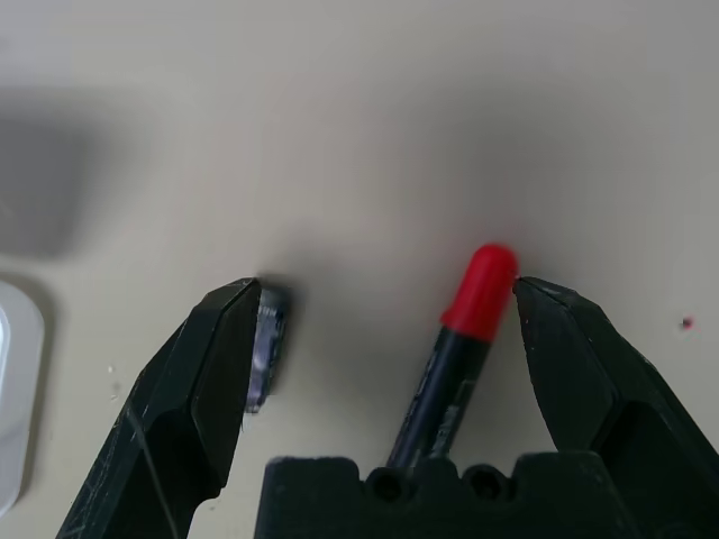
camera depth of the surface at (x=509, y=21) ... 15 centimeters
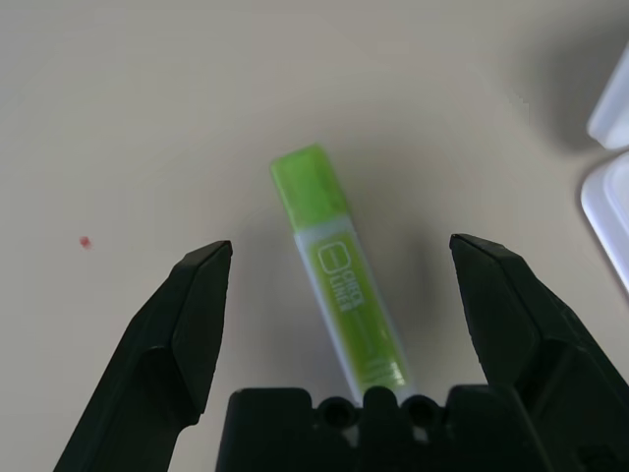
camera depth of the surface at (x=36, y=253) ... 20 centimeters
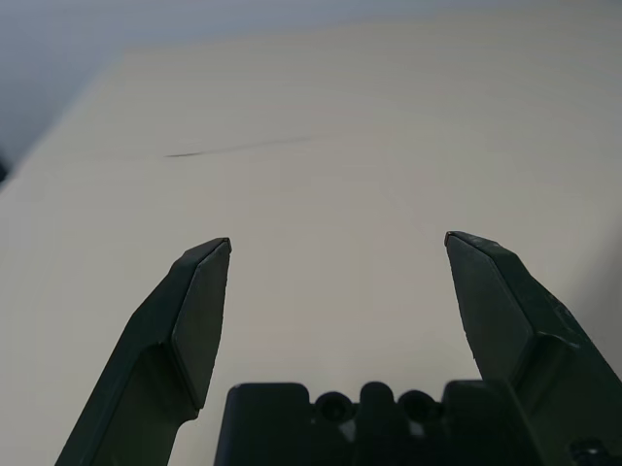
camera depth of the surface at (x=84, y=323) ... 29 centimeters
